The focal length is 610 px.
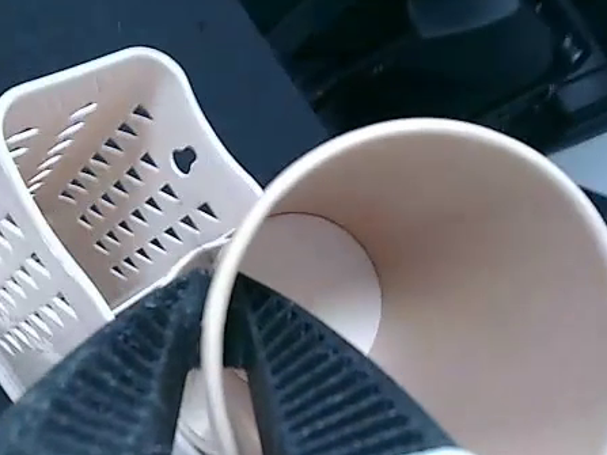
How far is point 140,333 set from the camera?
0.108 m

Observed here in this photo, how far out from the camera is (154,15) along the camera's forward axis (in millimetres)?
418

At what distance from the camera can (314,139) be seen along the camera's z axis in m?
0.469

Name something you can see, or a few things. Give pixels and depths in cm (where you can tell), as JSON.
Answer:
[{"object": "paper cup", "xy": [446, 284]}, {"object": "perforated basket", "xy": [95, 203], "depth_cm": 32.6}]

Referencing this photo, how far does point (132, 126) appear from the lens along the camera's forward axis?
27.7cm

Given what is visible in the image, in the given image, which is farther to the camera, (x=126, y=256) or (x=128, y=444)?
(x=126, y=256)

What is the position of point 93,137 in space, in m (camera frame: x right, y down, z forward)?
(-0.098, -0.042, 0.281)

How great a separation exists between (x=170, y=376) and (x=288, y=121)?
0.373 m

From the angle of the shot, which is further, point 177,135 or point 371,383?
point 177,135

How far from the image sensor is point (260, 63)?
18.12 inches

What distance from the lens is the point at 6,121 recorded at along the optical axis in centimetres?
20.1

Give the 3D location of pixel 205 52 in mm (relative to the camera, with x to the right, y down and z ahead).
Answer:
(-70, -126, 435)

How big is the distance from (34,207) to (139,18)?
25.6 centimetres

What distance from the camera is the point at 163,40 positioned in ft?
1.368

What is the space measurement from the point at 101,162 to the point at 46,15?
0.136 m

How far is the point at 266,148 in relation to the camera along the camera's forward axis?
1.449 feet

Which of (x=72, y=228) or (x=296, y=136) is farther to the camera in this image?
(x=296, y=136)

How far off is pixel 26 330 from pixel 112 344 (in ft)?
0.564
